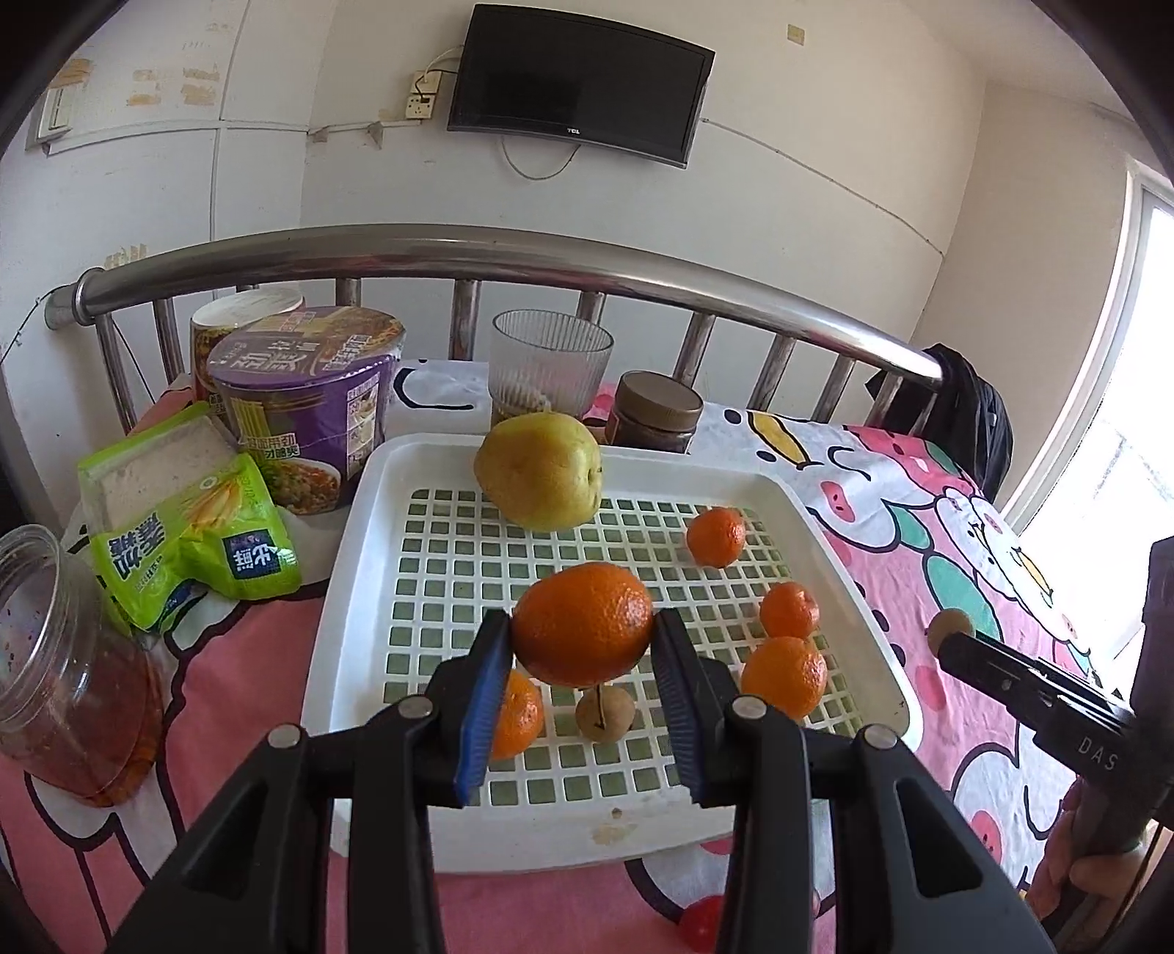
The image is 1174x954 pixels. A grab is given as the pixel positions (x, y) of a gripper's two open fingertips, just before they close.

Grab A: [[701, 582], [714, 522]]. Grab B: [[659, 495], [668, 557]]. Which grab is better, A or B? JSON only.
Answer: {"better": "A", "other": "misses"}

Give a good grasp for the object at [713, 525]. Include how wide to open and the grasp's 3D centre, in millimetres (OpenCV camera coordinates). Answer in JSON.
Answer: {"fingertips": [[656, 547], [755, 558]], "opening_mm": 73, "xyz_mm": [84, 31, 285]}

